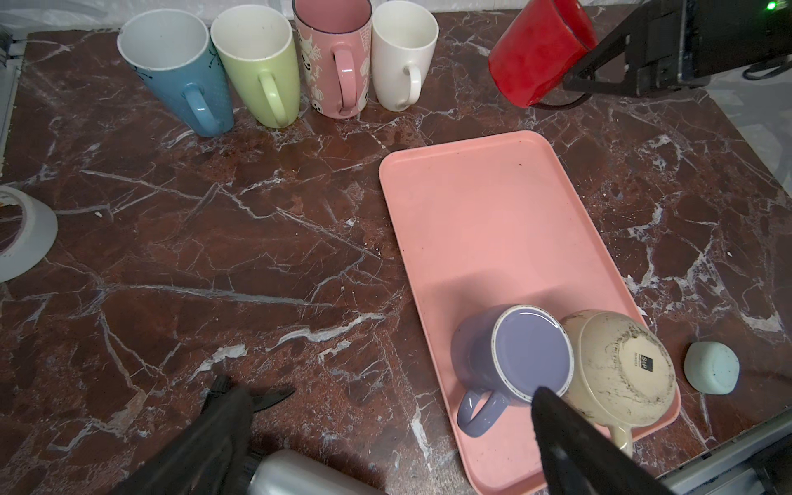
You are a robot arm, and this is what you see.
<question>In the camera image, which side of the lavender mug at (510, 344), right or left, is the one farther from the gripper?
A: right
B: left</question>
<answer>A</answer>
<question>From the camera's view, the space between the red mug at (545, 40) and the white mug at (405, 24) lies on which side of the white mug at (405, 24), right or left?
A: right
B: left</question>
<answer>A</answer>
